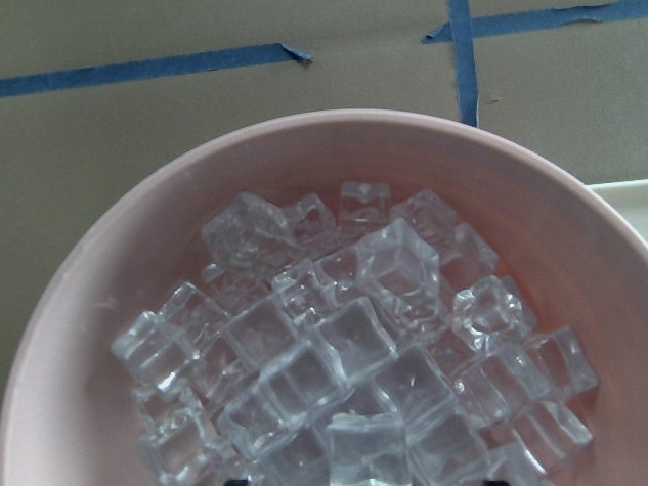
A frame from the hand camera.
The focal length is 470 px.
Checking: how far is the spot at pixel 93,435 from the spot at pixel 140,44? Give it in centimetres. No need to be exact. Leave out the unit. 19
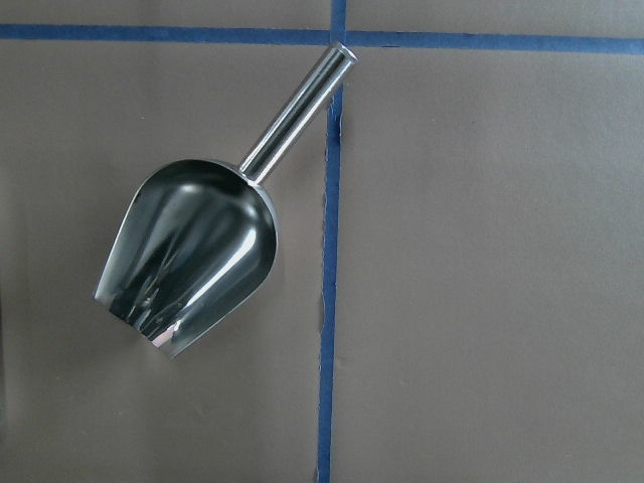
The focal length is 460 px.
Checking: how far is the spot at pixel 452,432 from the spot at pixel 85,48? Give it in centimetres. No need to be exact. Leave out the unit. 38
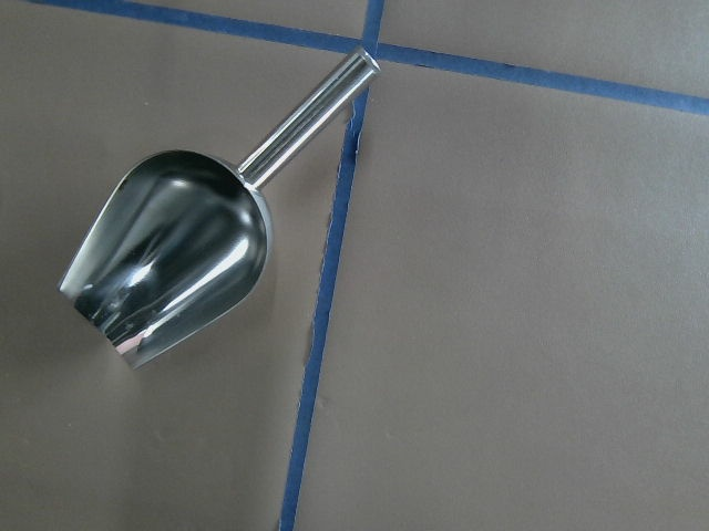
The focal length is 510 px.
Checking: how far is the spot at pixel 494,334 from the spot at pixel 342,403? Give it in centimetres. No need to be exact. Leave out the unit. 11
